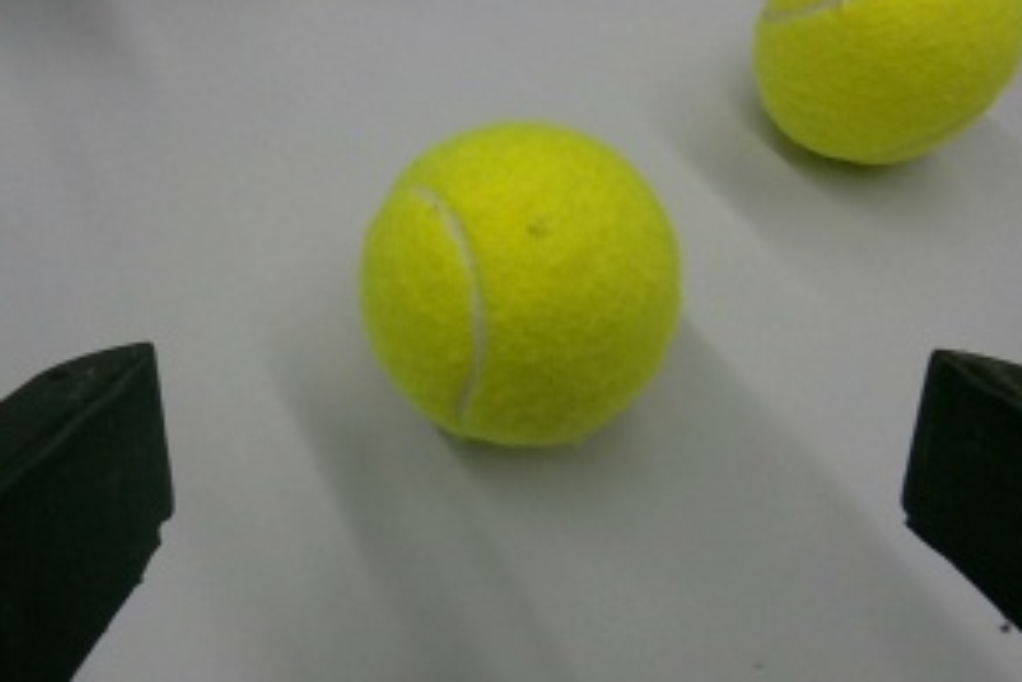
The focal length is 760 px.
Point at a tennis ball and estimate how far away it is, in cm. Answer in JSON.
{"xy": [519, 250], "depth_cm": 12.9}
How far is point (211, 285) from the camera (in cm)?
20.0
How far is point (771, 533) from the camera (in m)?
0.17
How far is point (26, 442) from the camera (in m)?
0.07
